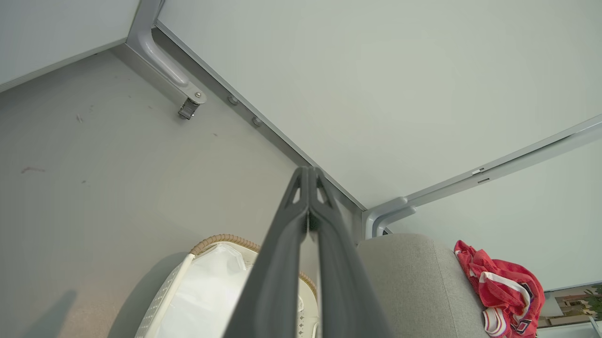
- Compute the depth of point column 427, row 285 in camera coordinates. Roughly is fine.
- About 532 millimeters from the camera.
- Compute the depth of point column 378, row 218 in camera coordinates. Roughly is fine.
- About 1001 millimeters from the camera.
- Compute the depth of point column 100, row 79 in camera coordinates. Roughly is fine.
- About 545 millimeters from the camera.
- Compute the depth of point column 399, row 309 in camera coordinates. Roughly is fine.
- About 529 millimeters from the camera.
